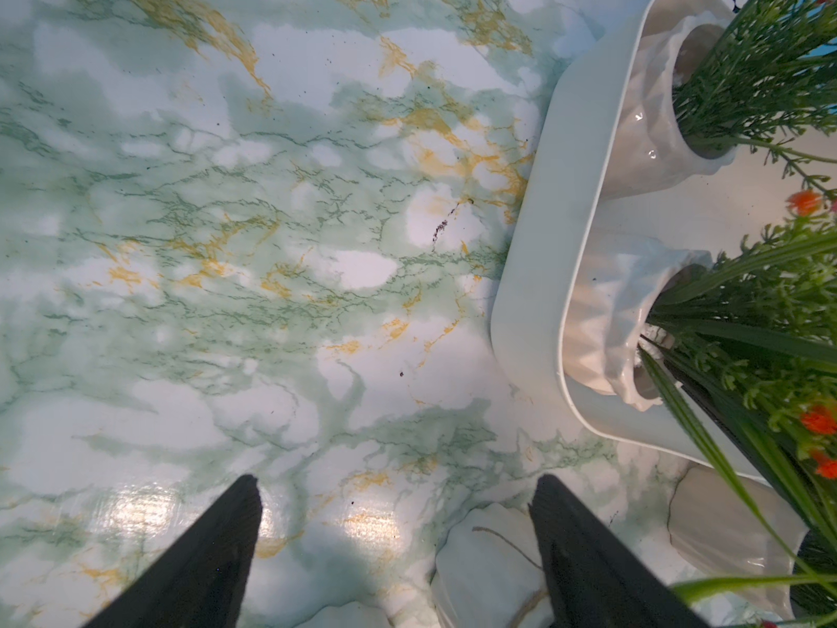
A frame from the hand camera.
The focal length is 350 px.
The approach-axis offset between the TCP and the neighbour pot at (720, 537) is 4.6 in.
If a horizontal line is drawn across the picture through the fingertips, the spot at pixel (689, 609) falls below it.
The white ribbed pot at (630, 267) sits 7.0 in from the gripper's fingertips.
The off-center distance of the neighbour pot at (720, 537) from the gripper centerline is 11.2 in right.
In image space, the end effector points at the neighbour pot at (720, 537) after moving down.
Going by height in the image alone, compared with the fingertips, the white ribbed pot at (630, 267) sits higher.
